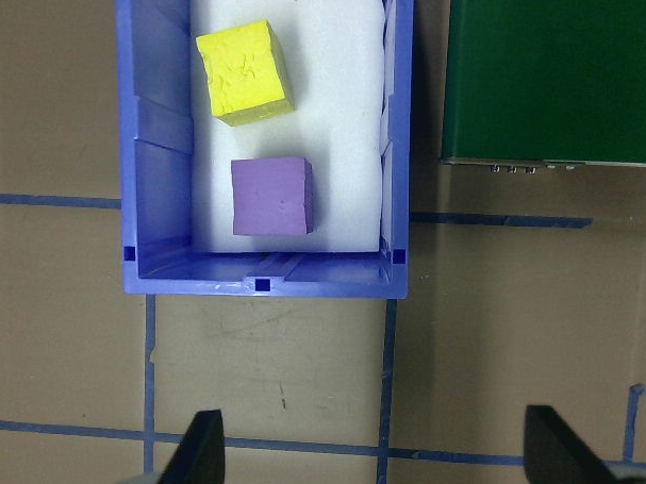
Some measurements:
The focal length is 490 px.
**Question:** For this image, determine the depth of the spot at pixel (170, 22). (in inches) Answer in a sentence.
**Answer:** The depth of the spot at pixel (170, 22) is 15.7 in.

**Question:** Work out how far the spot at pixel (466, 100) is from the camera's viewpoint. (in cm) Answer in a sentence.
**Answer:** The range from the camera to the spot at pixel (466, 100) is 38.9 cm.

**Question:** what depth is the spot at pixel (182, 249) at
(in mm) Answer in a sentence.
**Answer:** Relative to the camera, the spot at pixel (182, 249) sits at a depth of 432 mm.

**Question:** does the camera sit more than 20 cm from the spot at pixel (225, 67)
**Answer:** yes

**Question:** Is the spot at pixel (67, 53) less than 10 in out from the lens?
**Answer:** no

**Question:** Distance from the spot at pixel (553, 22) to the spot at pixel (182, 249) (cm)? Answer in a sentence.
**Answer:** The distance separating the spot at pixel (182, 249) and the spot at pixel (553, 22) is roughly 35.4 cm.

